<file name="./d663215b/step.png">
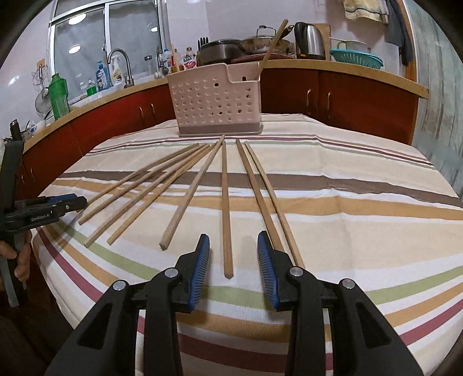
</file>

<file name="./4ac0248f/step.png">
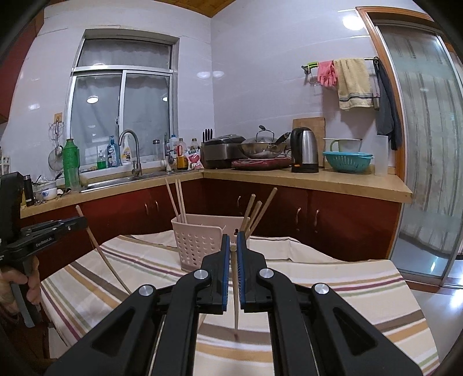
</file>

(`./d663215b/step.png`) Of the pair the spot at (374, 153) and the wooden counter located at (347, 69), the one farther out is the wooden counter located at (347, 69).
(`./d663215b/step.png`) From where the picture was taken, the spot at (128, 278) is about four inches away.
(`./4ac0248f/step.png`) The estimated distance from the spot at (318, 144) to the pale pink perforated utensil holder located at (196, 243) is forty inches.
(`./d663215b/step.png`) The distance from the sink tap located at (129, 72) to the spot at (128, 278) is fifty-five inches.
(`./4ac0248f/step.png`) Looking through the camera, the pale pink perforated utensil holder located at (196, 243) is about sixteen inches away.
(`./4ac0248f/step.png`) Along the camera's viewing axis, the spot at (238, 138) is fifty inches out.
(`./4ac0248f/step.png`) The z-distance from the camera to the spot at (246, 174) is thirty-four inches.
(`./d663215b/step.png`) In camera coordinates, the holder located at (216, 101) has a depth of twelve inches.
